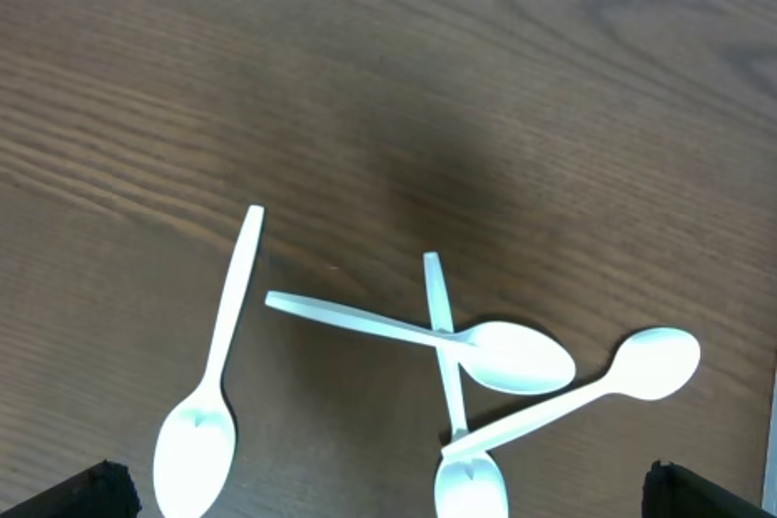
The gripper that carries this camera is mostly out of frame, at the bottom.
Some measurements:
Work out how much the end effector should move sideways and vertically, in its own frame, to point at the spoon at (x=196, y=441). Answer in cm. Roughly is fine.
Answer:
left 9 centimetres, down 11 centimetres
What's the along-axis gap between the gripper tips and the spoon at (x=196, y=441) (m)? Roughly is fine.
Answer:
0.14 metres
